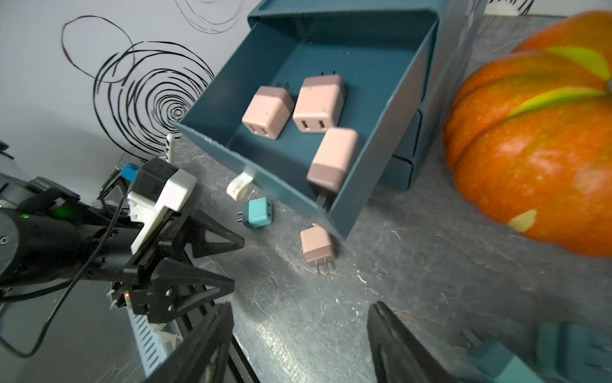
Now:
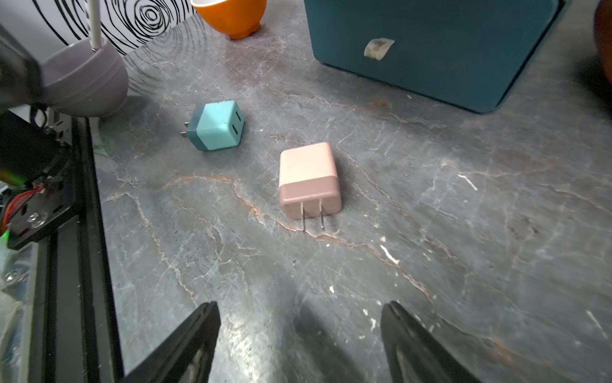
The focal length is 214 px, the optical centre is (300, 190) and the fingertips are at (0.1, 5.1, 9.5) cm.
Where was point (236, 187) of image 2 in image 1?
[277, 250]
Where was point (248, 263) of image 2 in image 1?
[294, 293]
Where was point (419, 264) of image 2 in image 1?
[375, 282]
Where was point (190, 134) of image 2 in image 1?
[245, 223]
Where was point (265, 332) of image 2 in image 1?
[309, 326]
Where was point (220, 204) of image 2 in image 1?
[270, 262]
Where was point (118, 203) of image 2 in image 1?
[208, 269]
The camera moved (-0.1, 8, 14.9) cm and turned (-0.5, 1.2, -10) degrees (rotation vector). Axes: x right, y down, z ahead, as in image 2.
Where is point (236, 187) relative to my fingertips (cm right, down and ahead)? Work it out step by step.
Match in image 1: (277, 250)
Lens distortion: small, but non-square pixels can throw off triangulation
Estimated depth ≈ 19.1 cm
Right of the camera = (x − centre x) × depth / focal length = (236 − 300) × 19.1 / 214 = -5.7 cm
Down from the camera = (y − centre y) × depth / focal length = (187 − 190) × 19.1 / 214 = -0.3 cm
Offset = (right, down, depth) − fingertips = (-5.7, -0.3, 19.1) − (0.1, 5.1, 9.5) = (-5.8, -5.4, 9.6) cm
Would closing now pinch that exact spot? no
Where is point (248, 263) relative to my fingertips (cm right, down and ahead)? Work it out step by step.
Match in image 1: (294, 293)
Lens distortion: small, but non-square pixels can throw off triangulation
Estimated depth ≈ 15.3 cm
Right of the camera ≈ -3.7 cm
Down from the camera ≈ 4.8 cm
Offset = (right, down, depth) − fingertips = (-3.7, 4.8, 15.3) − (0.1, 5.1, 9.5) = (-3.8, -0.3, 5.8) cm
Would closing now pinch that exact spot? no
